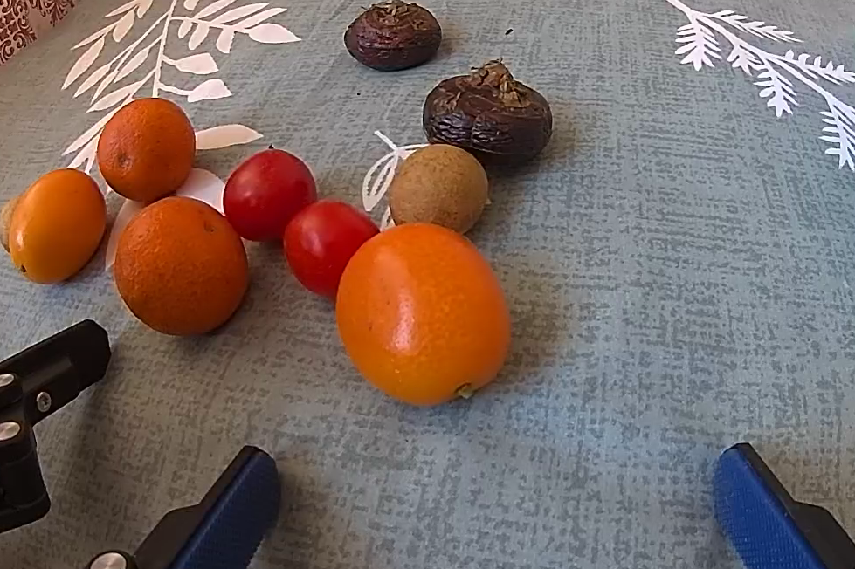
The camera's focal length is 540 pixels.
In reality, the small orange seen at x=421, y=307 is 35 millimetres wide.
The distance separating the brown fruit seen at x=441, y=185 and the small orange seen at x=421, y=307 is roughly 44 millimetres.
The estimated depth of the brown fruit seen at x=441, y=185 from the camera is 135 millimetres.
